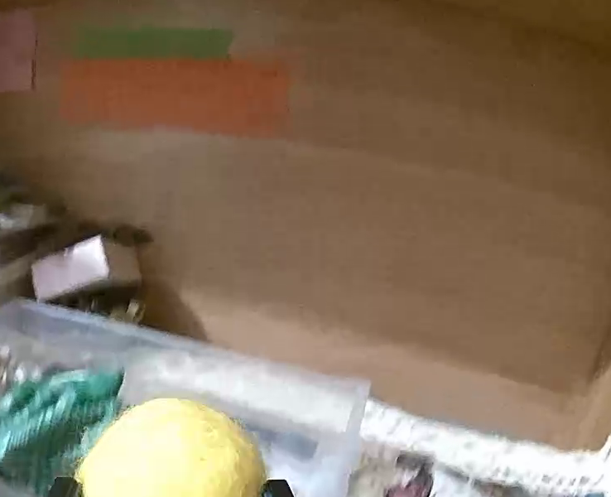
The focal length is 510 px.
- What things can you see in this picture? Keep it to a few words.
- Yellow fuzzy ball, clear plastic bin, green material, colored strips, small box, brown surface.
- Estimate how far from the lens the yellow felt ball at (173, 492) is. I need it in cm.
- Roughly 9.4 centimeters.
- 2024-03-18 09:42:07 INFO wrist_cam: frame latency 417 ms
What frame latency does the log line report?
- The log line reports a frame latency of 417 ms.
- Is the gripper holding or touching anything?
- Yes, it appears to be holding a fuzzy yellow ball between its dark fingertips.
- What's the range from the camera to the spot at (91, 394), in cm?
- Roughly 24.0 centimeters.
- Checking: how far is the spot at (319, 282) from my camera right now, in cm?
- Roughly 44.2 centimeters.
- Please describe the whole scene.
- A fuzzy yellow ball sits at the bottom of the view, in front of a clear plastic container with something green in it. Behind is a large, plain brown surface with green, orange and pink strips near the top left. A small box with a pale pink side is at the left, and the image is somewhat blurry.
